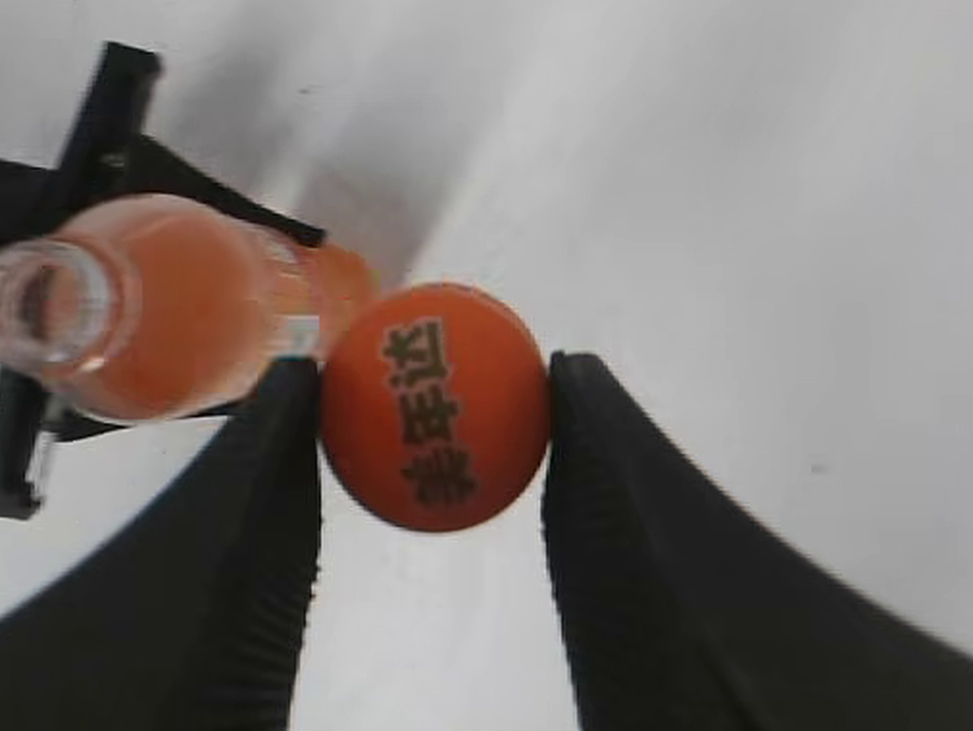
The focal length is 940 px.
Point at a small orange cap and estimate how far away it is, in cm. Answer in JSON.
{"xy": [435, 406], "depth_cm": 11.2}
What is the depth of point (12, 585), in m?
0.433
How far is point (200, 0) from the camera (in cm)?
44.6
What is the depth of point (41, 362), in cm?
19.6
